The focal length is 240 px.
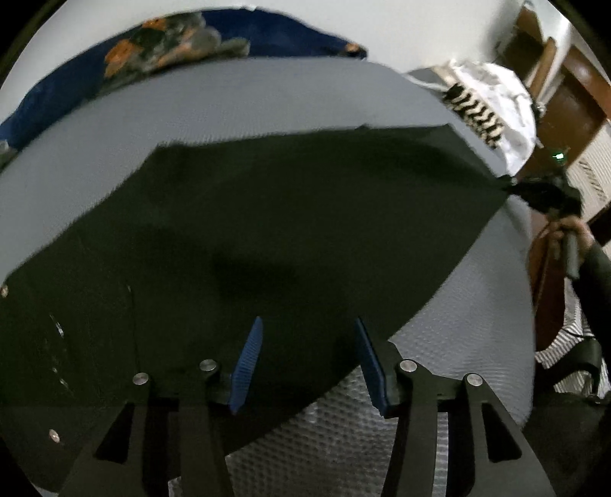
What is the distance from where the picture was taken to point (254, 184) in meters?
0.174

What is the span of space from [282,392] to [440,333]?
0.125 m

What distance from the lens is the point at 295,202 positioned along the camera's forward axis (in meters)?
0.173

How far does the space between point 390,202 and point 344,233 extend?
0.061 m

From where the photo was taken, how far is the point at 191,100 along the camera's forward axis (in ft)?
0.818

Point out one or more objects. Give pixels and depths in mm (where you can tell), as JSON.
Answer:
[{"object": "pants", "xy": [267, 229], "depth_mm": 157}, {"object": "blue floral cloth", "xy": [172, 41]}]

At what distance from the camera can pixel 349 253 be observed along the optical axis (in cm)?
16.2

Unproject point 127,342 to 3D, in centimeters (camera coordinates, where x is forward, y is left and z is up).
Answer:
(10.7, 10.9, -5.1)

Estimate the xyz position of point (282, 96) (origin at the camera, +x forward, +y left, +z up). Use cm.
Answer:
(29.4, 3.6, 24.5)

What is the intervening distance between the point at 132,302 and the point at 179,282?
37mm

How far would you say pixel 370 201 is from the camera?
18.9cm

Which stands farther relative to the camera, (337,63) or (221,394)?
(337,63)

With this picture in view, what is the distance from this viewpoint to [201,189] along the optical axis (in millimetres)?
163

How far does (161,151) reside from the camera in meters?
0.174

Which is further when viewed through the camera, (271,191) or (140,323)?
(271,191)

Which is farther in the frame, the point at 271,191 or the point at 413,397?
the point at 271,191

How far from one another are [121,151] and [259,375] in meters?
0.279

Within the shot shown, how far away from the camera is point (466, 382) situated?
2.45 inches
